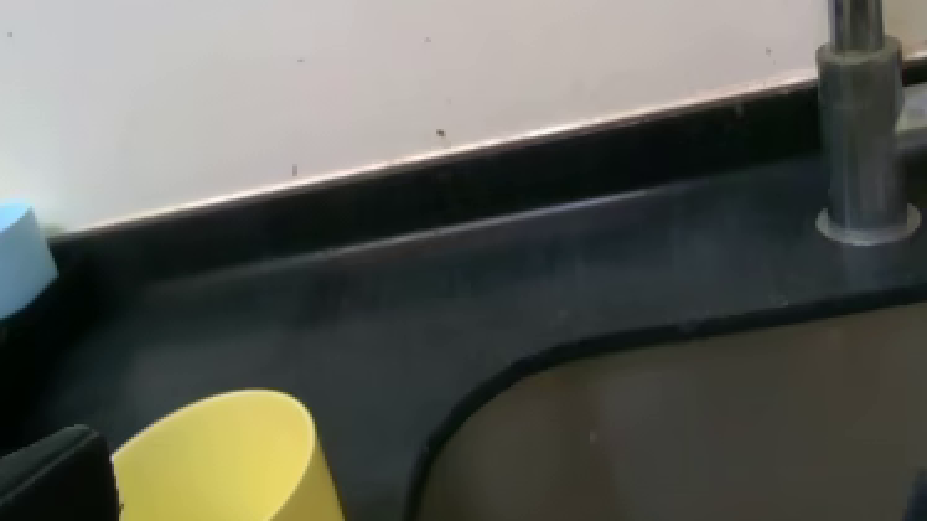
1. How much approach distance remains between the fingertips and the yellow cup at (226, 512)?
Roughly 0.117 metres.
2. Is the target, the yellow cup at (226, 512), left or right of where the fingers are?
Left.
